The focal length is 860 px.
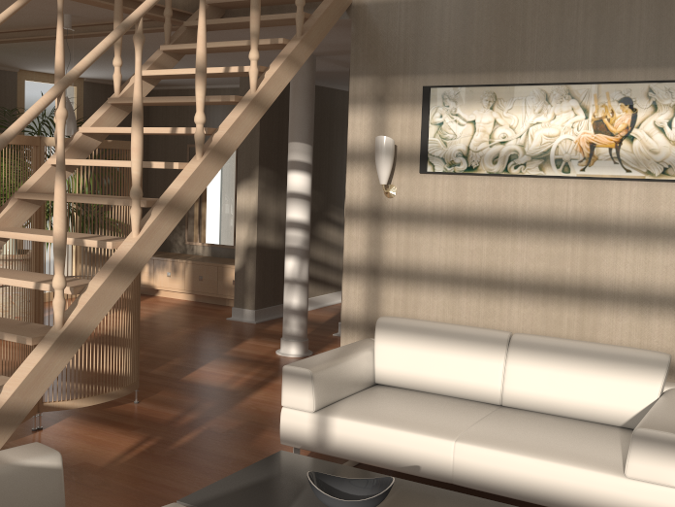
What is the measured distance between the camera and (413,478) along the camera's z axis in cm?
432

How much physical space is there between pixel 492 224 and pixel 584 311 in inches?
26.0

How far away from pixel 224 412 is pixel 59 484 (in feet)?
8.40

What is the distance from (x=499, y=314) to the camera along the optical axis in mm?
4735

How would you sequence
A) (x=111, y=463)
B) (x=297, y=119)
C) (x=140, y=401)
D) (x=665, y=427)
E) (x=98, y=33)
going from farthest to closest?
1. (x=297, y=119)
2. (x=98, y=33)
3. (x=140, y=401)
4. (x=111, y=463)
5. (x=665, y=427)

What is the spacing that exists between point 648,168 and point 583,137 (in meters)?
0.35

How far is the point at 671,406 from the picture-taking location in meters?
3.66

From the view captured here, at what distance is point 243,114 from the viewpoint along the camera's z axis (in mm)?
4186

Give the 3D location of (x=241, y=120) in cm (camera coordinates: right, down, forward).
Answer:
(-47, -65, 417)

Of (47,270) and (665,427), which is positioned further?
(47,270)

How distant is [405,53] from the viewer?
4.89 meters

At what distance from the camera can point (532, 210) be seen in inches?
181

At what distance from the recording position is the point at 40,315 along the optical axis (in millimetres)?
4742

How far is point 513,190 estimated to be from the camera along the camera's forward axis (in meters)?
4.65

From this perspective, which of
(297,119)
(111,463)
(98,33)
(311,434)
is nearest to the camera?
(311,434)

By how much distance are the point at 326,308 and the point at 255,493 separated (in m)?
6.09

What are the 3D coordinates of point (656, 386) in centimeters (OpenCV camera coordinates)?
(141, 59, 391)

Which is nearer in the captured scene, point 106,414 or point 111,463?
point 111,463

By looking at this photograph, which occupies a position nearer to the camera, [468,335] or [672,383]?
[672,383]

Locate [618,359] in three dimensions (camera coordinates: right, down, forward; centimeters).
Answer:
(128, 48, 401)

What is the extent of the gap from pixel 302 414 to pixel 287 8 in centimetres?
256

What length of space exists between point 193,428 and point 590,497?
2362mm

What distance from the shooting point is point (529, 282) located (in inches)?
183
